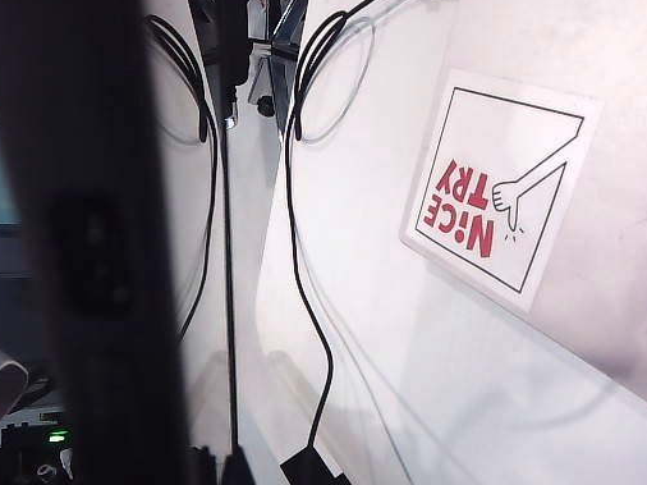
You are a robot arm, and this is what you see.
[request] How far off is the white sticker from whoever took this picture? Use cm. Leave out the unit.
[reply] 26.4
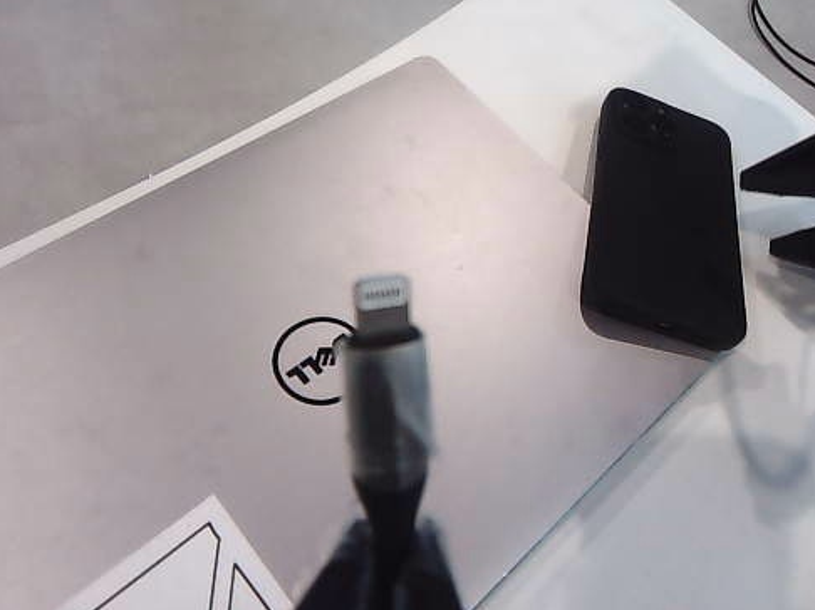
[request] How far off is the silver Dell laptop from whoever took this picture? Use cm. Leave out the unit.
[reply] 30.6
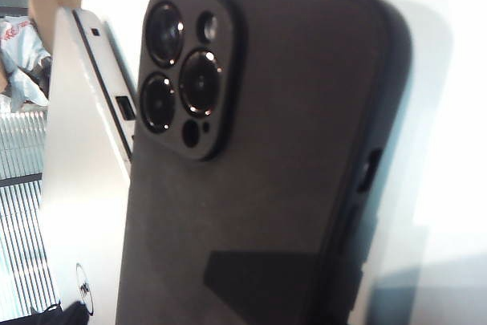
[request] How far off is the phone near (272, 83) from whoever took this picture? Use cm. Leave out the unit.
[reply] 8.0
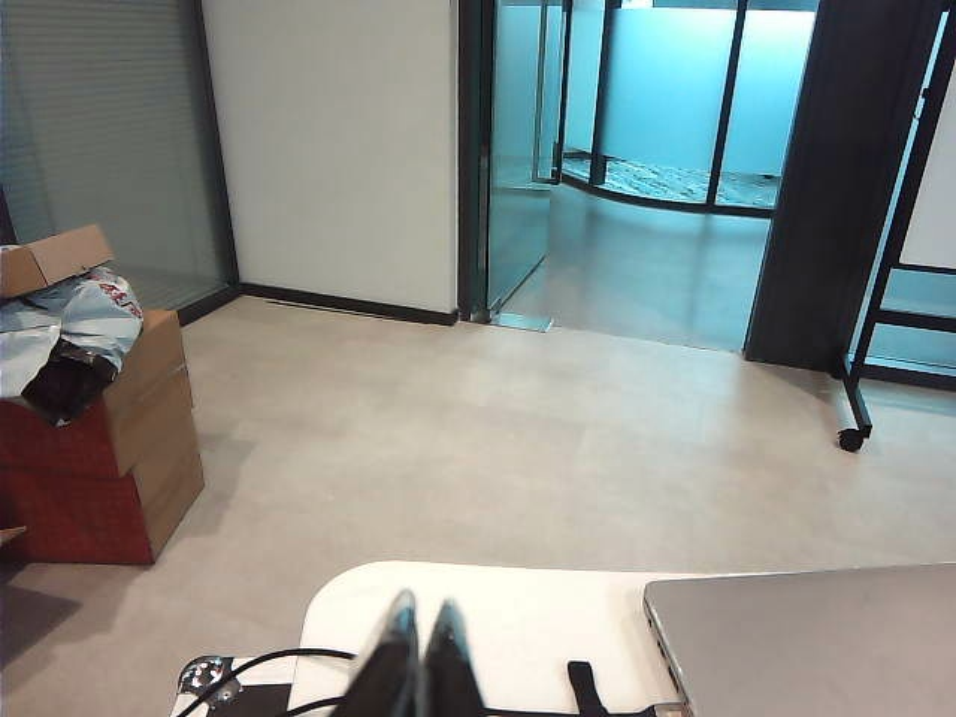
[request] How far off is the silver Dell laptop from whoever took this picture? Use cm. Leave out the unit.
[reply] 37.9
